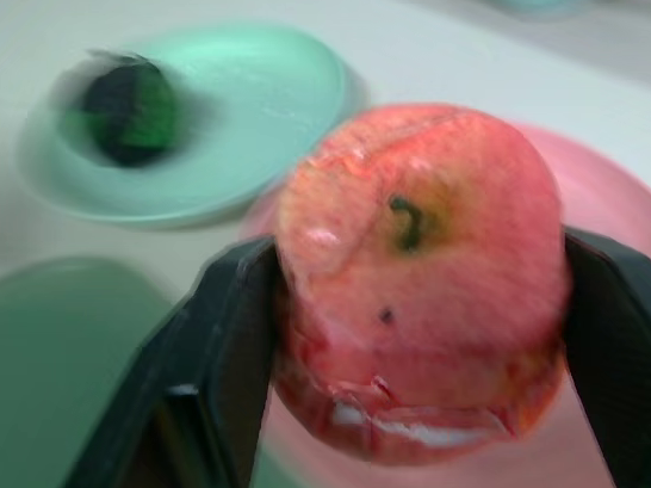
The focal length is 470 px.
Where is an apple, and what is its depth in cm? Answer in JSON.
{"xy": [422, 296], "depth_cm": 7.5}
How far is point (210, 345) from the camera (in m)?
0.062
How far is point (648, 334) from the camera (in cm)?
6.3
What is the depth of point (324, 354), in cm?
7.6
